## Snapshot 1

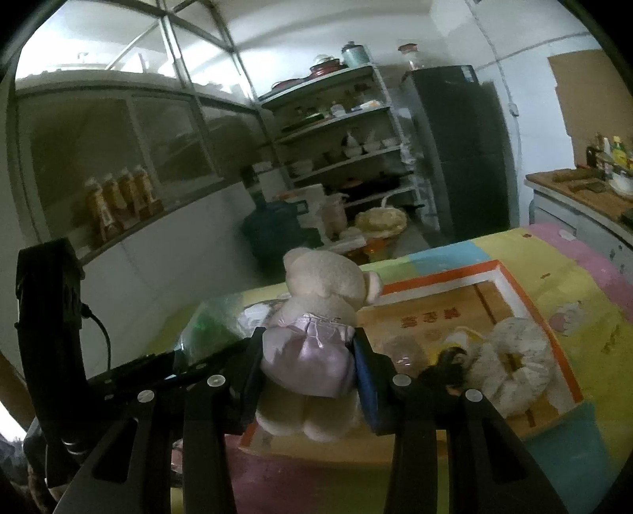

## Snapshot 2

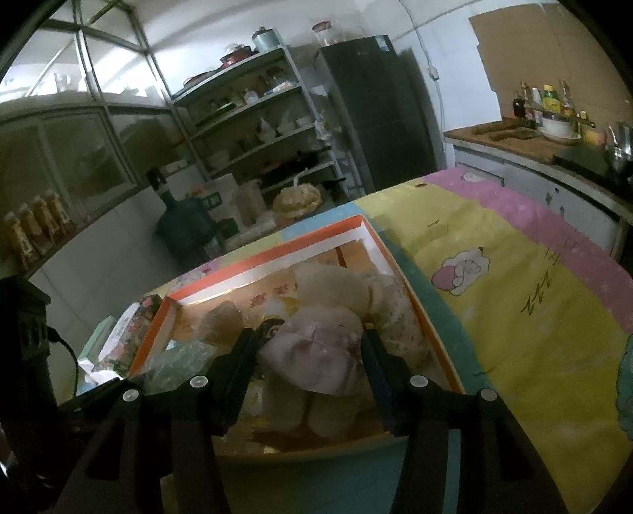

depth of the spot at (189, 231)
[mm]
956
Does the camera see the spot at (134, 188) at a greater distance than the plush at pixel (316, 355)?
Yes
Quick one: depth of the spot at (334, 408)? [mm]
105
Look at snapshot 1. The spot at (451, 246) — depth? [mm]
398
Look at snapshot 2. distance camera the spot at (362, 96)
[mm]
1368
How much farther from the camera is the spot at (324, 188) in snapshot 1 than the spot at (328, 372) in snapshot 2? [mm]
1898
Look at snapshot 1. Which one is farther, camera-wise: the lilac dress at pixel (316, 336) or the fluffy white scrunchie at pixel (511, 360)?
fluffy white scrunchie
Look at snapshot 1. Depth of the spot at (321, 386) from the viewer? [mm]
88
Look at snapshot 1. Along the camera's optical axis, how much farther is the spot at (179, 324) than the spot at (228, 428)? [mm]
474
